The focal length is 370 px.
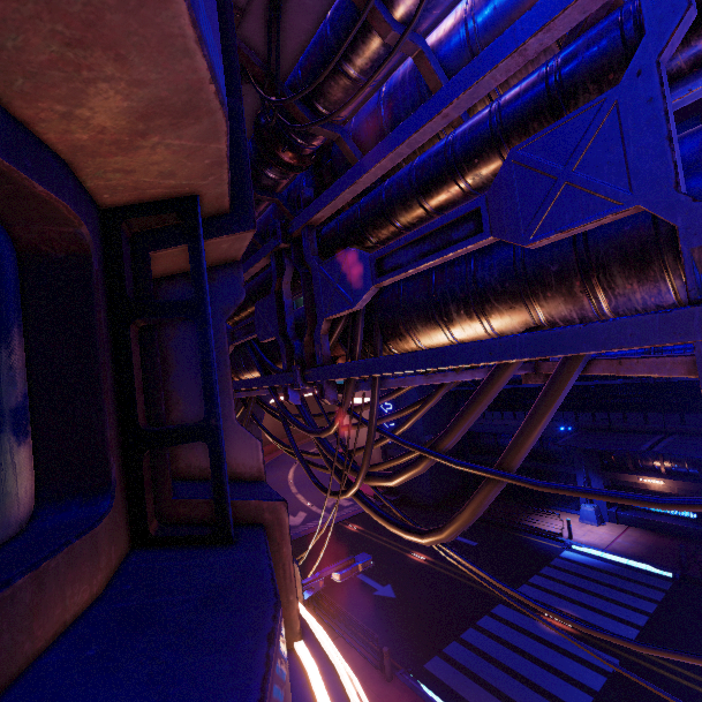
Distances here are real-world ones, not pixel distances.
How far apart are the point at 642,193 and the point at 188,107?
2385 mm

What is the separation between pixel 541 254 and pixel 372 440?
312 centimetres

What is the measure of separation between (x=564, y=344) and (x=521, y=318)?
3.12 ft

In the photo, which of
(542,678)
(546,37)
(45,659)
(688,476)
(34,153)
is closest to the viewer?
(45,659)

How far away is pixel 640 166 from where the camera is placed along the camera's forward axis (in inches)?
84.3

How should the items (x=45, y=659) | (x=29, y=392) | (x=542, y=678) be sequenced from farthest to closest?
1. (x=542, y=678)
2. (x=29, y=392)
3. (x=45, y=659)

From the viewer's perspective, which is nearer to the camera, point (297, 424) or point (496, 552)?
point (297, 424)

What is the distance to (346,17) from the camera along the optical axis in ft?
12.9

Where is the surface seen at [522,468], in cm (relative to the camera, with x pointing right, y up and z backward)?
(1269, -872, -2730)

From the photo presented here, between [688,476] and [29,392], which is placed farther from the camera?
[688,476]

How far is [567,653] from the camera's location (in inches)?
524

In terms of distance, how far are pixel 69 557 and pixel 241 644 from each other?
1.75 feet

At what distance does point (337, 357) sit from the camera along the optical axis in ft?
18.9

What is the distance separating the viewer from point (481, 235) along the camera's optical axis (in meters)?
3.07

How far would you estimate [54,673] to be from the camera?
0.82 m

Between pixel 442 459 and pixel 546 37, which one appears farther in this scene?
pixel 442 459

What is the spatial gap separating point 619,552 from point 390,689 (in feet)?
46.6

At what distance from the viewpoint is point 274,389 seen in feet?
22.8

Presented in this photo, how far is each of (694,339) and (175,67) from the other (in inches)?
102

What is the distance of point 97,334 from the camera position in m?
1.38

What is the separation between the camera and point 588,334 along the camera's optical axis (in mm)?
2367

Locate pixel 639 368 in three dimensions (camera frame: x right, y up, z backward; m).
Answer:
(2.05, -0.13, -2.65)

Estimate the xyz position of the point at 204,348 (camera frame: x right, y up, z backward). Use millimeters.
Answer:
(-661, 9, -1656)
